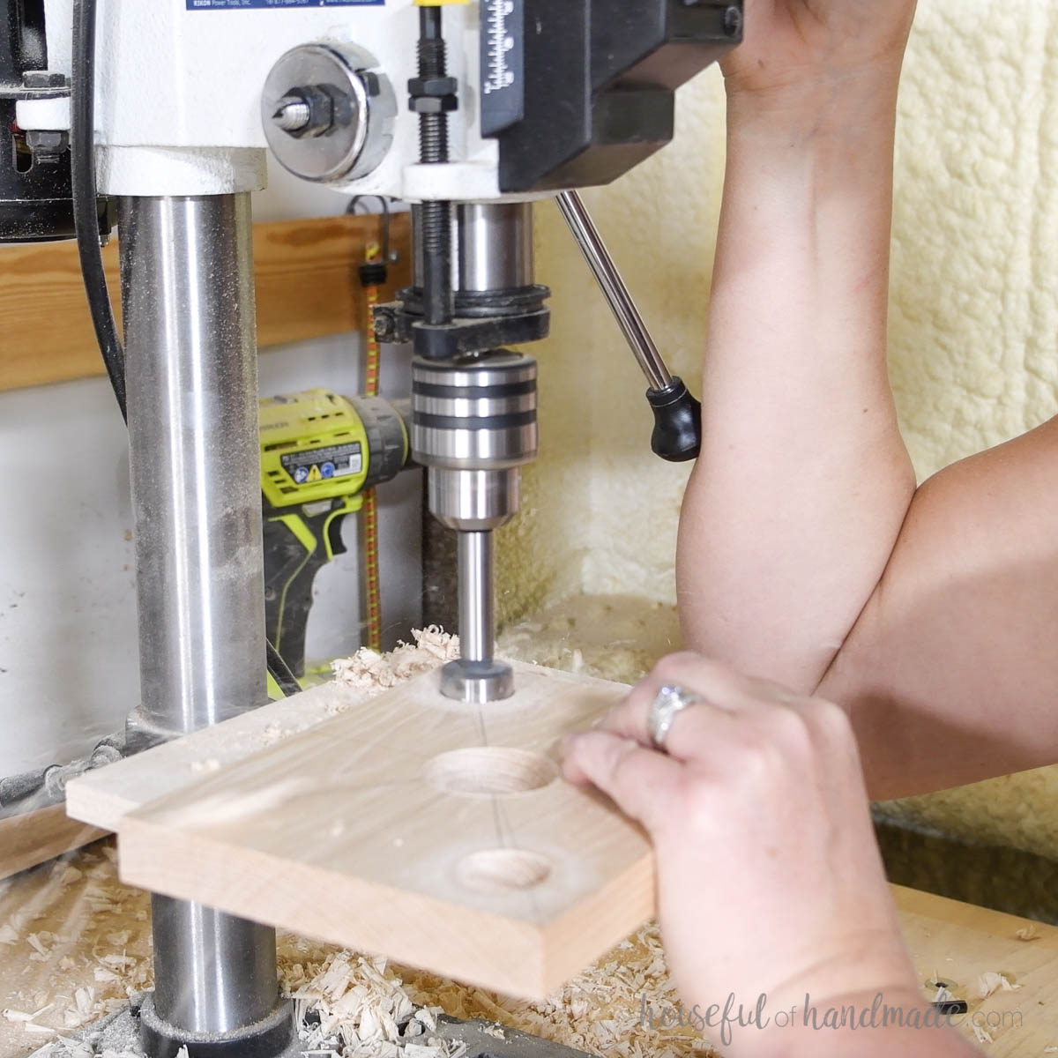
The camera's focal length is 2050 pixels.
- Between point [8, 582] and point [786, 317], which is further from where the shot was taken?
= point [8, 582]
- What's the camera depth reading for the silver ring @ [666, 712]? Use inches. Leave out the unit.
= 23.3
- Which one is deeper in the image, the yellow and green drill @ [317, 493] or point [756, 718]?
= yellow and green drill @ [317, 493]
- From this vantage point, how far off is point [680, 770]? Use inches. Leave out the unit.
= 22.8
- How far from the silver ring @ [666, 712] is point [786, 317]? Use inches. Leave out the unit.
= 10.6
